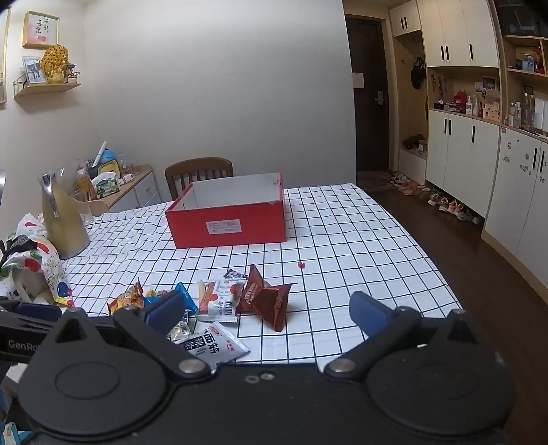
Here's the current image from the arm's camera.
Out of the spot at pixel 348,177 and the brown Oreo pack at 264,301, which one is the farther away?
Looks like the spot at pixel 348,177.
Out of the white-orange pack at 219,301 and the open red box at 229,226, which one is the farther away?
Looks like the open red box.
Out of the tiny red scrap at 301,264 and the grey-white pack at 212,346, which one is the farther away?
Looks like the tiny red scrap.
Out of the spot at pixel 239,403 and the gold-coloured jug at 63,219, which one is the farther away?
Looks like the gold-coloured jug at 63,219.
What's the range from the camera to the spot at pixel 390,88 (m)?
That's 2.525 m.
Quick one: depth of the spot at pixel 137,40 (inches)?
Depth: 40.0 in.
